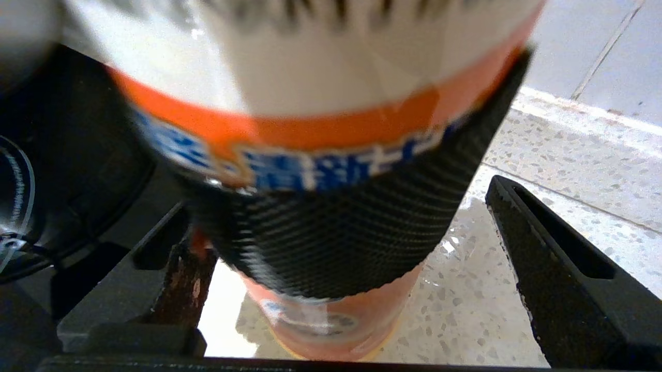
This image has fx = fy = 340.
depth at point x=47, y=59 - 0.249 metres
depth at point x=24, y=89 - 0.231 metres
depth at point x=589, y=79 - 0.167 metres
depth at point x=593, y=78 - 0.166 metres
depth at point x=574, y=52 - 0.164 metres
